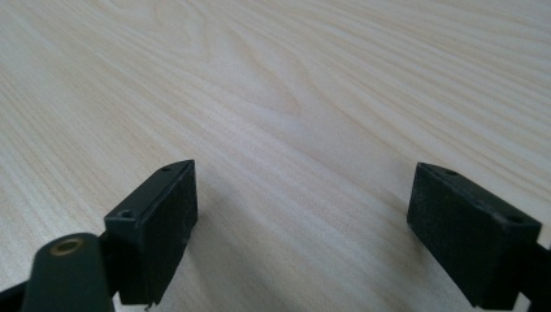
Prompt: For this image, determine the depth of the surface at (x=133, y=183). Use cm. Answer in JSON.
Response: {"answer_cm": 11.1}

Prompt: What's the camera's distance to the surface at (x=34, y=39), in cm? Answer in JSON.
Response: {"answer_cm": 15.3}

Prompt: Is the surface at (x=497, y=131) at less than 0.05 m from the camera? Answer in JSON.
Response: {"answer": false}

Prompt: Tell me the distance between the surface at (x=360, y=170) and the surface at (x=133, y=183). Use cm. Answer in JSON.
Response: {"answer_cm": 9.1}

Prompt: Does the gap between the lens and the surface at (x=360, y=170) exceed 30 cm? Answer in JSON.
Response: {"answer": false}

